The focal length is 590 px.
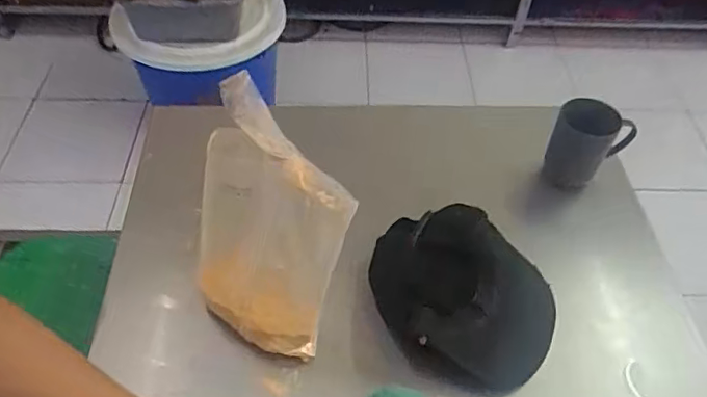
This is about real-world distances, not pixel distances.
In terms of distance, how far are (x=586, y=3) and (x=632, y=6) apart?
0.582ft

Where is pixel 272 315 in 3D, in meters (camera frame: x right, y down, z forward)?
(-0.085, 0.123, 0.616)

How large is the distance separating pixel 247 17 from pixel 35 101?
107.1cm

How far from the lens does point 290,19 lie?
241.5 centimetres

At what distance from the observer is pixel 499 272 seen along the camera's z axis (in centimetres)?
70.9

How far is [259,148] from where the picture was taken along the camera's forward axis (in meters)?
0.525

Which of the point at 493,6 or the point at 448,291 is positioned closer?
the point at 448,291

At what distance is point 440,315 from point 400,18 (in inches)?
77.99

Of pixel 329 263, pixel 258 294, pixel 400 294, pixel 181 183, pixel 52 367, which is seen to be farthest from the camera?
pixel 181 183

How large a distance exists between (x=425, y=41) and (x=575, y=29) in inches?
24.26

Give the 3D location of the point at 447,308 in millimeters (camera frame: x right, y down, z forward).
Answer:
(109, 127, 677)

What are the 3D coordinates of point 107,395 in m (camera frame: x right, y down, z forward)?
(-0.155, 0.124, 0.369)

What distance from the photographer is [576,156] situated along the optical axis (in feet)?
2.596

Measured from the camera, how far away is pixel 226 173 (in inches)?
21.95

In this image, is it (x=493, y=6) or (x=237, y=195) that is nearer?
(x=237, y=195)

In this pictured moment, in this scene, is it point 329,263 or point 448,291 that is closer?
point 329,263

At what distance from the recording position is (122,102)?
219.4 cm

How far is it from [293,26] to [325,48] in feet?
0.534

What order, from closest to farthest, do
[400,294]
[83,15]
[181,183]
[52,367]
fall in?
1. [52,367]
2. [400,294]
3. [181,183]
4. [83,15]

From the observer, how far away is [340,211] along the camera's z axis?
1.651 ft

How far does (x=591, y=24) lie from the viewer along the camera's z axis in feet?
8.022

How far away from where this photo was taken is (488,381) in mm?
629

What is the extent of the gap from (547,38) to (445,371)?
218.7 centimetres
